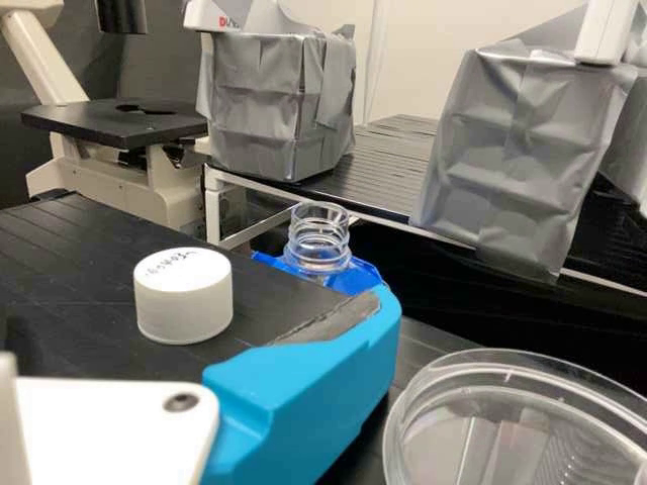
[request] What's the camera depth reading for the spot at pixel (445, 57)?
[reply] 100.4 cm
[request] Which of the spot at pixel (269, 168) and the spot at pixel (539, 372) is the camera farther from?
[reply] the spot at pixel (269, 168)
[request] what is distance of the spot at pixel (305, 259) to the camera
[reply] 24.7 cm
